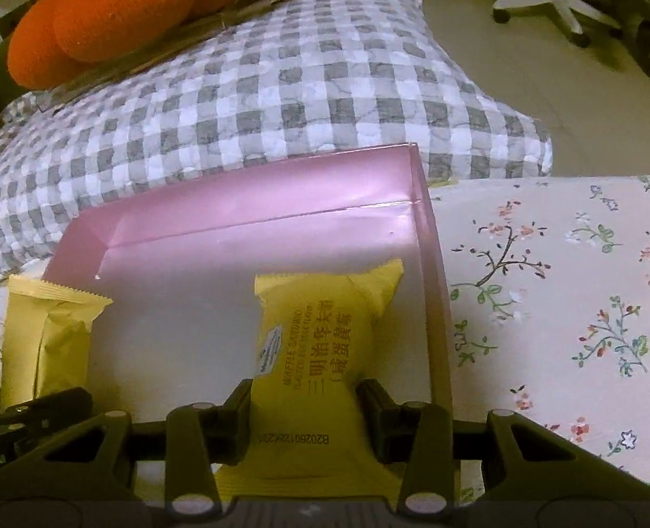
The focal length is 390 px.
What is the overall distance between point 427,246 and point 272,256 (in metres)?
0.100

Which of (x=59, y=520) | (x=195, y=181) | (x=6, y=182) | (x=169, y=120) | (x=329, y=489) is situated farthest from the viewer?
(x=6, y=182)

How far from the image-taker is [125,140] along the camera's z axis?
0.266m

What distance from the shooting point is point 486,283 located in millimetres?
200

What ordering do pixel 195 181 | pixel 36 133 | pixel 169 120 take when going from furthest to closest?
pixel 36 133 → pixel 169 120 → pixel 195 181

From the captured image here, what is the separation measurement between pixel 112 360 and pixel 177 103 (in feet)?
0.622

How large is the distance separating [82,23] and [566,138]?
3.051ft

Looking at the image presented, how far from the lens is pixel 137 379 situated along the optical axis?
207mm

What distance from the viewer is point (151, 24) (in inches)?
11.01

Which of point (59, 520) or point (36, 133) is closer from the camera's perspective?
point (59, 520)

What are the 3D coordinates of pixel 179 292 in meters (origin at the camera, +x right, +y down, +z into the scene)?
(-0.093, 0.017, 0.241)

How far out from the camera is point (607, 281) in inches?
7.23

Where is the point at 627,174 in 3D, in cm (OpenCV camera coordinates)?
(67.4, -21.6, 67.1)

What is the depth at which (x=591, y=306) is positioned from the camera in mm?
177

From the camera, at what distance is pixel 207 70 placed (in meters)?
0.280

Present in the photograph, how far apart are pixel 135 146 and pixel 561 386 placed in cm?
31.3

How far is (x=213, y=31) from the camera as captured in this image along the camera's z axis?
0.339 meters

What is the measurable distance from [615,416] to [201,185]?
268mm

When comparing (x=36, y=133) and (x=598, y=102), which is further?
(x=598, y=102)

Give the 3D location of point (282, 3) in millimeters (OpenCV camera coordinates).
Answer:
(-45, -305, 385)

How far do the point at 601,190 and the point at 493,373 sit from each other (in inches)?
6.42

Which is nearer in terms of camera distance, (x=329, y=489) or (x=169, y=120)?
(x=329, y=489)

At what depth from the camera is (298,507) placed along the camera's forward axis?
0.053m
